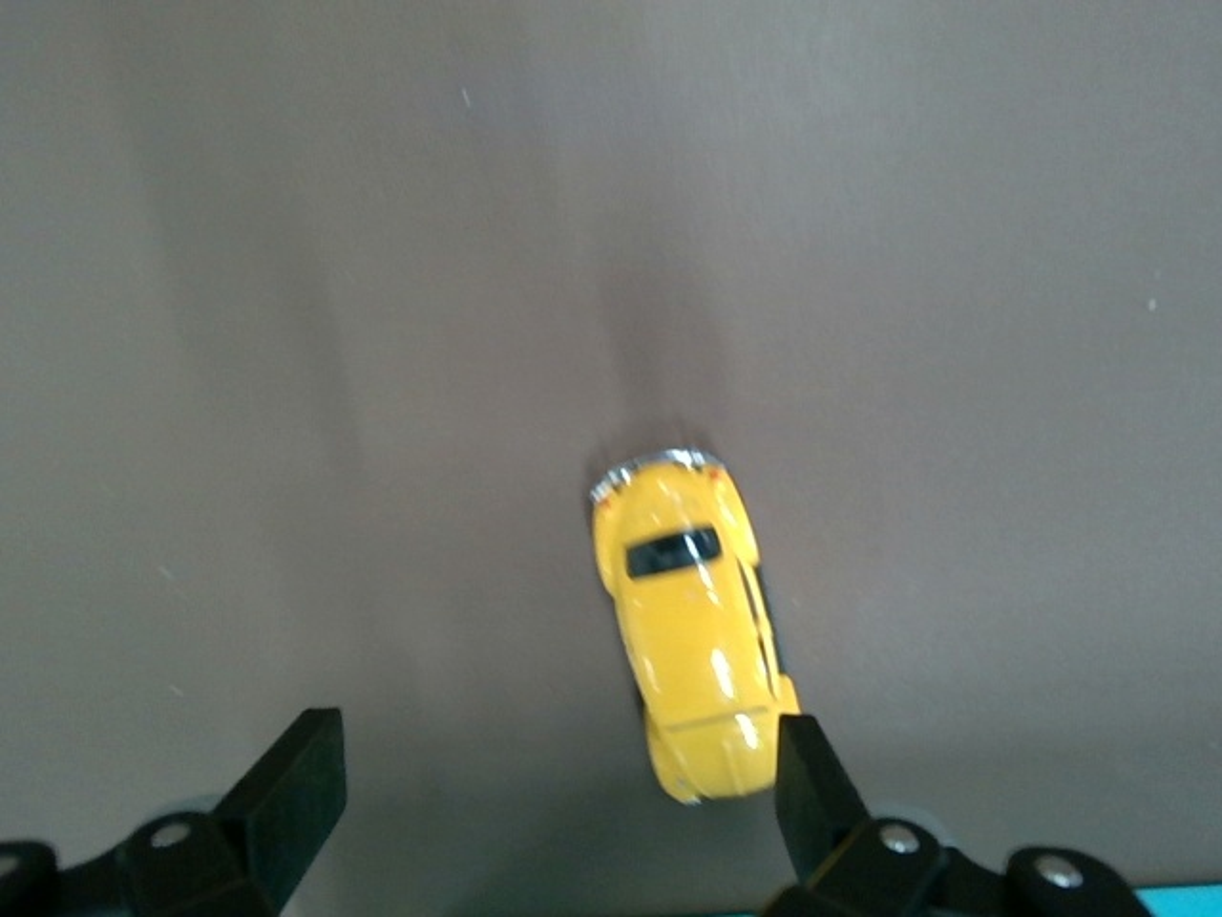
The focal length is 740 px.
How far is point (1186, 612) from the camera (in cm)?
22.2
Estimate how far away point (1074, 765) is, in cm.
23.4
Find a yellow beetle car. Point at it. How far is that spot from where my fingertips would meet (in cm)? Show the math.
Where the fingertips would meet: at (566, 730), depth: about 16.4 cm
Yellow beetle car: at (676, 554), depth: about 20.3 cm
Ahead = object depth - fingertip depth = 20.3 - 16.4 = 3.9 cm
Right of the fingertips: about 2.8 cm
Down from the fingertips: about -3.4 cm
Straight-line distance = sqrt(ahead^2 + right^2 + down^2) = sqrt(3.9^2 + 2.8^2 + (-3.4)^2) = 5.9 cm
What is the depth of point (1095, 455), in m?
0.216
